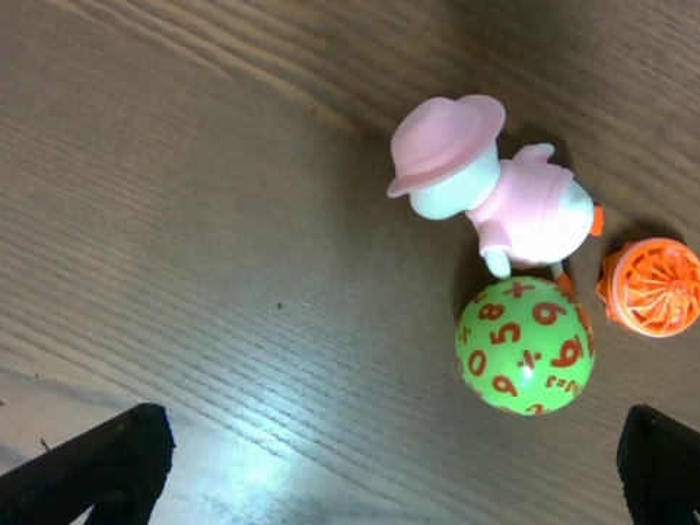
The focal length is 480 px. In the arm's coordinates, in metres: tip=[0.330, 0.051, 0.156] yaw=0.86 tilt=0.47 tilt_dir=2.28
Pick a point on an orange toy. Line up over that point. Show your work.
Orange toy: at (654, 282)
Going straight down, the gripper lands at: (361, 326)
Error right in the image: about 0.151 m
Error up in the image: about 0.027 m
Image right, in the arm's axes = (cos(yaw), sin(yaw)) = (cos(0.86), sin(0.86)) = (0.652, 0.758)
Image up, in the arm's axes = (-sin(yaw), cos(yaw)) = (-0.758, 0.652)
Move = error right * image right + error up * image up = 0.151 * (0.652, 0.758) + 0.027 * (-0.758, 0.652) = (0.078, 0.132) m
New position = tip + move = (0.330, 0.051) + (0.078, 0.132) = (0.408, 0.183) m
Distance to move = sqrt(0.078^2 + 0.132^2) = 0.153 m
Lined up to begin with (within 0.02 m)? 0.153 >= 0.02, so no
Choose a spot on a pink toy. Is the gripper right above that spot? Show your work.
Pink toy: at (534, 213)
Going straight down, the gripper lands at: (361, 326)
Error right in the image: about 0.080 m
Error up in the image: about 0.059 m
Image right, in the arm's axes = (cos(yaw), sin(yaw)) = (cos(0.86), sin(0.86)) = (0.652, 0.758)
Image up, in the arm's axes = (-sin(yaw), cos(yaw)) = (-0.758, 0.652)
Move = error right * image right + error up * image up = 0.080 * (0.652, 0.758) + 0.059 * (-0.758, 0.652) = (0.007, 0.099) m
New position = tip + move = (0.330, 0.051) + (0.007, 0.099) = (0.337, 0.150) m
Distance to move = sqrt(0.007^2 + 0.099^2) = 0.099 m
Lined up (within 0.02 m)? 0.099 >= 0.02, so no
